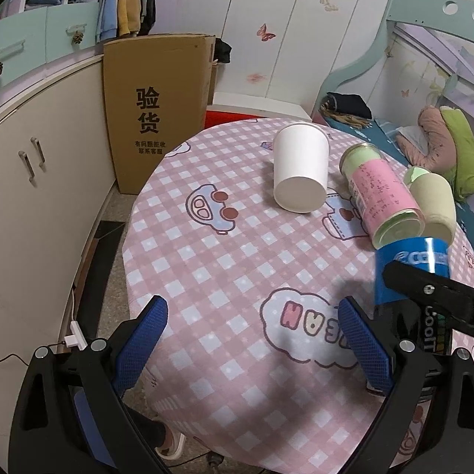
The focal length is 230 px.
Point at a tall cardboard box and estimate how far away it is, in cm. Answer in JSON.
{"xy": [156, 78], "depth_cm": 68.5}
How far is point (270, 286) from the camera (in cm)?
18.1
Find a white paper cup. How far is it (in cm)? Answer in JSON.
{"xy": [300, 145], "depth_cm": 22.3}
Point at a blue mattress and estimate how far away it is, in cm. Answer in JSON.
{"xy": [381, 137], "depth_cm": 138.1}
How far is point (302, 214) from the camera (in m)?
0.244
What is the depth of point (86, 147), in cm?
69.6
